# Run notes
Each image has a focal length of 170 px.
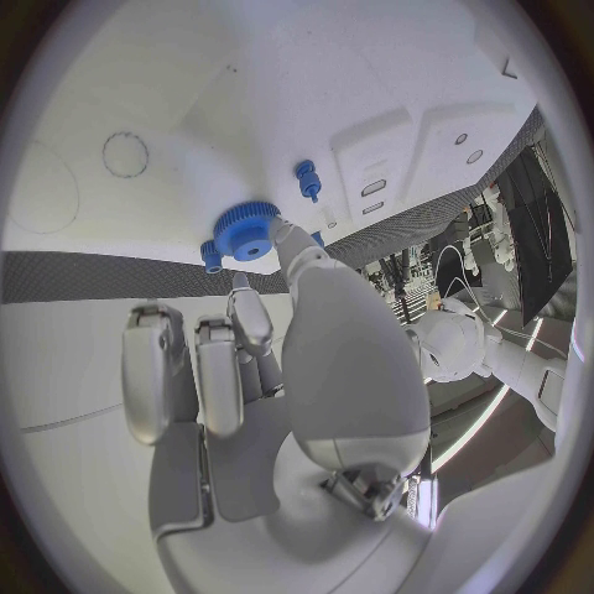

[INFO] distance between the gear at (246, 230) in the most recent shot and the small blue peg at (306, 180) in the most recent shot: 0.056 meters
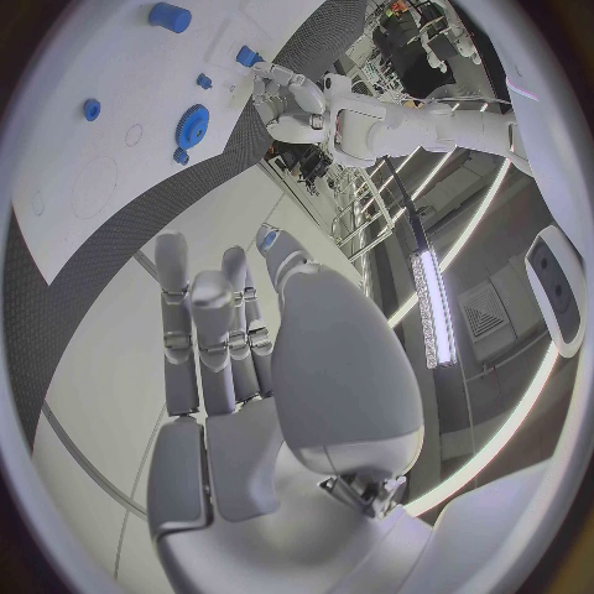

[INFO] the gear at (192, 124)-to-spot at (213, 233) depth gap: 1.018 meters
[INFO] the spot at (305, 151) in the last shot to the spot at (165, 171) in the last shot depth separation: 1.435 meters
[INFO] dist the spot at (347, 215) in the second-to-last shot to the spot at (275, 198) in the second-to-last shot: 0.099 meters
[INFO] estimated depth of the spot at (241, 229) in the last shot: 1.339 meters
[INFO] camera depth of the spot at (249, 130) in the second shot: 0.385 meters
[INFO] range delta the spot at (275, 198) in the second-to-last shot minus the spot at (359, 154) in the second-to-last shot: 0.030 meters
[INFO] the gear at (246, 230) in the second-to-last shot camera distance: 0.127 meters
